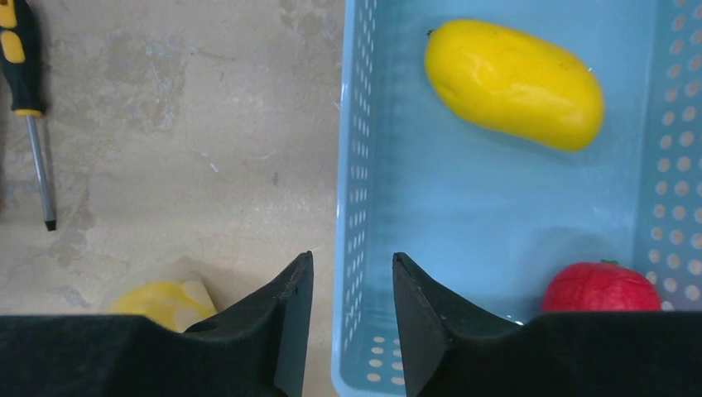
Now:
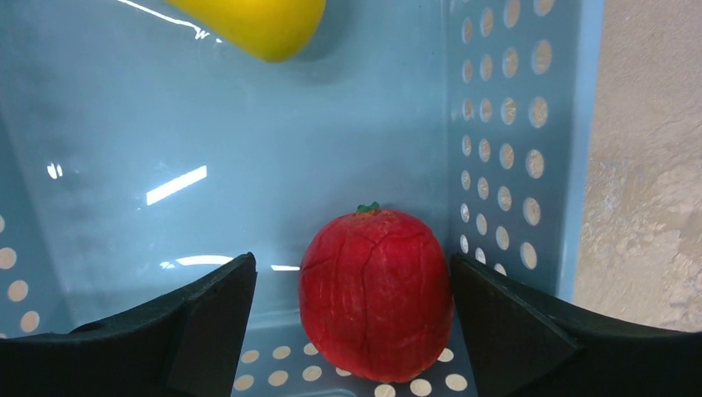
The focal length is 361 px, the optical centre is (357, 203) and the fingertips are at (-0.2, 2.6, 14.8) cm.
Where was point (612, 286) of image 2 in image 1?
out of view
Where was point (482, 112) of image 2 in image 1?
[671, 235]
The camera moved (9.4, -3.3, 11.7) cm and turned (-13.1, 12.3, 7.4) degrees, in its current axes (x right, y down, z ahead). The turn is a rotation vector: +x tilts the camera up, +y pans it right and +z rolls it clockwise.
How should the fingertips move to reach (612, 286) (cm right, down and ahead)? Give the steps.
Match in image 1: out of view, so can't triangulate
Estimated depth ≈ 20.5 cm
Right of the camera ≈ 14.7 cm
Down from the camera ≈ 4.8 cm
From the fingertips = (right, down, depth) − fingertips = (14.7, 4.8, 20.5) − (-0.2, 2.6, 14.8) = (14.9, 2.2, 5.7) cm
Between the fingers? no
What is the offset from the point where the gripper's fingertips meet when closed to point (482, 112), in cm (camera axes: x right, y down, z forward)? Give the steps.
Match in image 1: (671, 235)
Lens distortion: small
Without the rotation = (671, 235) rotated by (13.1, -12.3, -7.4) degrees = (555, 122)
Parallax in x = 555 − 482 = 73 px
Pixels from centre = 555 − 357 = 198 px
Depth = (focal length × move right − pixels from centre × move ahead) / parallax = (361 × 9.4 − 198 × 11.7) / 73 = (3393.4 − 2316.6) / 73 = 1076.8 / 73 = 14.8 cm
Right of the camera = (x − centre x) × depth / focal length = (482 − 357) × 14.8 / 361 = 5.1 cm
Down from the camera = (y − centre y) × depth / focal length = (112 − 203) × 14.8 / 361 = -3.7 cm
From the fingertips = (right, down, depth) − fingertips = (5.1, -3.7, 14.8) − (-0.2, 2.6, 14.8) = (5.3, -6.3, 0.0) cm
Between the fingers? no
